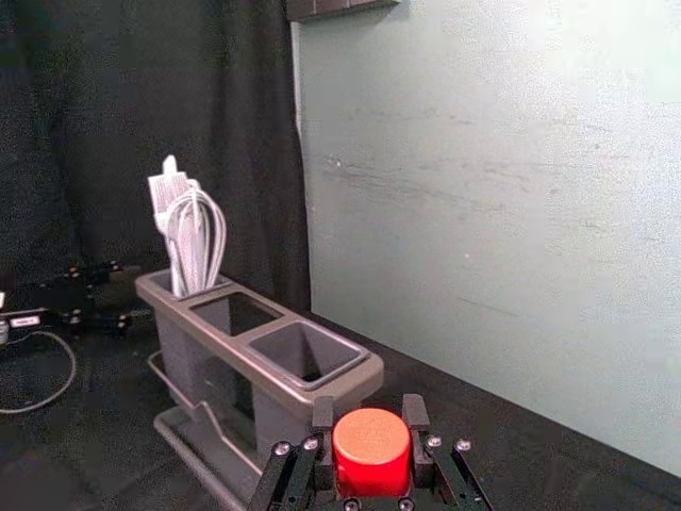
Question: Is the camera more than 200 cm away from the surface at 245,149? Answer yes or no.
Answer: no

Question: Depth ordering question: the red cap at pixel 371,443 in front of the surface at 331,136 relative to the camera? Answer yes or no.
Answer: yes

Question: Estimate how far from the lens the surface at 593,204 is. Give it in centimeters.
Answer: 61.2 cm

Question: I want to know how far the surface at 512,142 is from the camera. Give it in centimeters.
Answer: 66.6 cm

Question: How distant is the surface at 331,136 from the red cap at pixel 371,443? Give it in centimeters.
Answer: 85.5 cm

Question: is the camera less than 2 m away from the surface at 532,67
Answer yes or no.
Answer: yes

